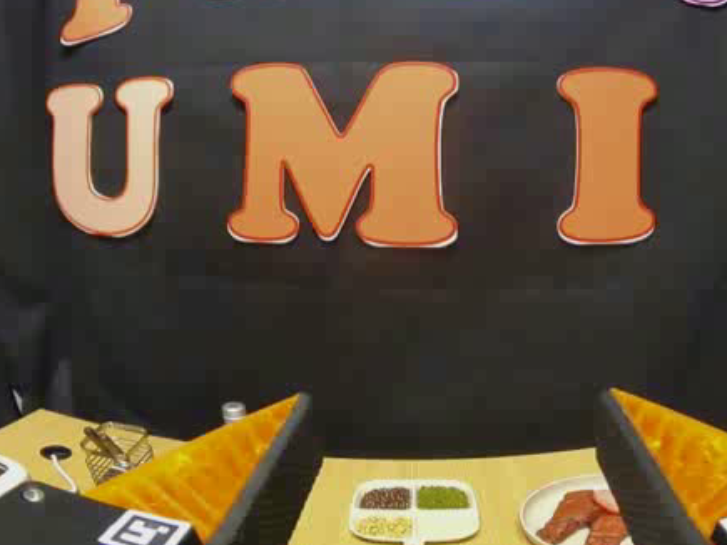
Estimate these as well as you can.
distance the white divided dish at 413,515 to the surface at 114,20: 105.7 centimetres.
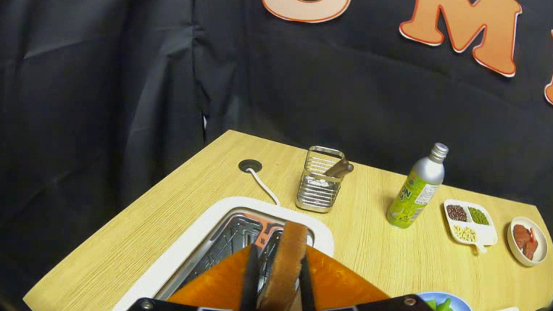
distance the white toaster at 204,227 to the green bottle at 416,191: 34.8 centimetres.
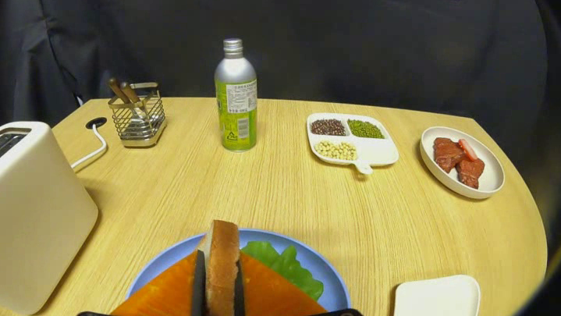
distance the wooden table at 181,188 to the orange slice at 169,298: 28.0 centimetres.
